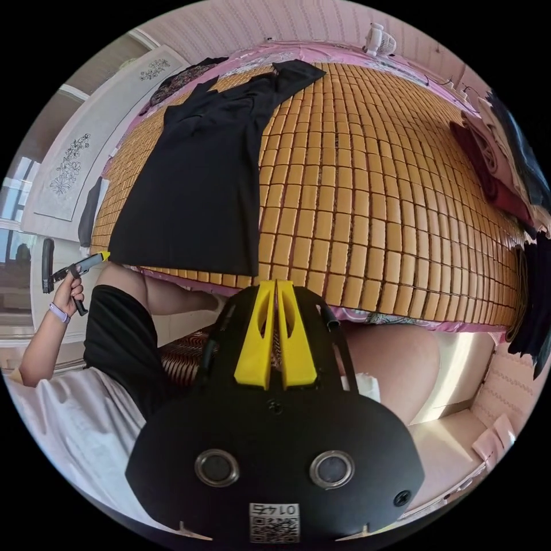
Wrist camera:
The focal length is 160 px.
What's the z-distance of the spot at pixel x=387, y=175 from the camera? I'd estimate 16.9 centimetres.
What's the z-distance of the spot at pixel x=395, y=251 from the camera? I'd estimate 16.6 centimetres.
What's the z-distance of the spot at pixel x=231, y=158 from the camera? I'd estimate 21.7 centimetres.
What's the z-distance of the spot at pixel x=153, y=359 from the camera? I'd estimate 25.5 centimetres.
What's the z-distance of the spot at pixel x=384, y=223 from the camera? I'd estimate 17.0 centimetres.
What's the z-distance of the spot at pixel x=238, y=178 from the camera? I'd estimate 21.3 centimetres.
